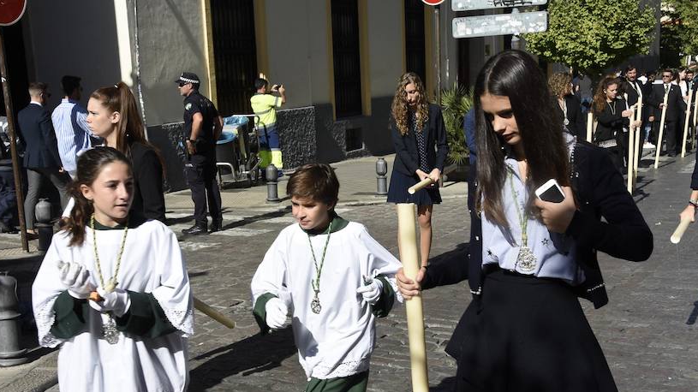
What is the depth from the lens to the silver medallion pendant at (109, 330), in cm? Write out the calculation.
Opposite edges: (108, 313), (112, 344)
Physical size across the line of sight ≈ 11.9 cm
Apparent size = √((112 - 108)² + (344 - 313)²) = 31 px
Focal length ≈ 960 px
Distance = focal length × physical size / apparent size = 960 × 11.9 / 31 = 368.5 cm
